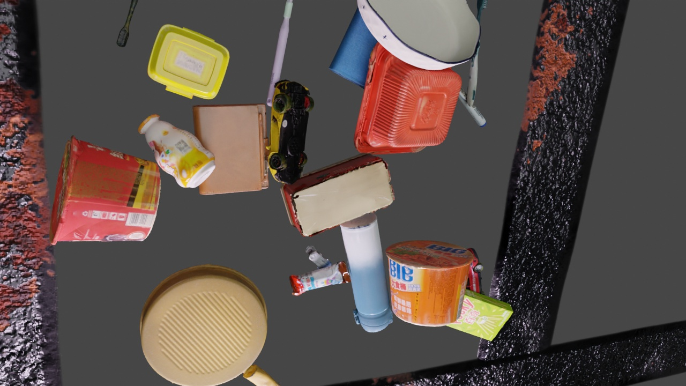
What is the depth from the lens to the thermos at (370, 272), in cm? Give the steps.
Opposite edges: (357, 217), (376, 332)
True span across the view: about 20.4 cm
Apparent span = sqrt((376 - 357)^2 + (332 - 217)^2) = 117 px
Focal length: about 490 px
Depth = focal length * true span / apparent span = 490 * 20.4 / 117 = 85.4 cm
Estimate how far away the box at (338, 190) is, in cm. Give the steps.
Opposite edges: (287, 213), (390, 174)
True span across the view: about 17.7 cm
Apparent span = sqrt((390 - 287)^2 + (213 - 174)^2) = 110 px
Depth = focal length * true span / apparent span = 490 * 17.7 / 110 = 78.8 cm
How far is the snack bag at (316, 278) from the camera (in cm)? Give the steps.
Opposite edges: (291, 285), (348, 270)
True span across the view: about 10.1 cm
Apparent span = sqrt((348 - 291)^2 + (285 - 270)^2) = 59 px
Depth = focal length * true span / apparent span = 490 * 10.1 / 59 = 83.9 cm
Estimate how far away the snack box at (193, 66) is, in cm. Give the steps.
Opposite edges: (151, 51), (224, 76)
True span across the view: about 10.2 cm
Apparent span = sqrt((224 - 151)^2 + (76 - 51)^2) = 77 px
Depth = focal length * true span / apparent span = 490 * 10.2 / 77 = 64.9 cm
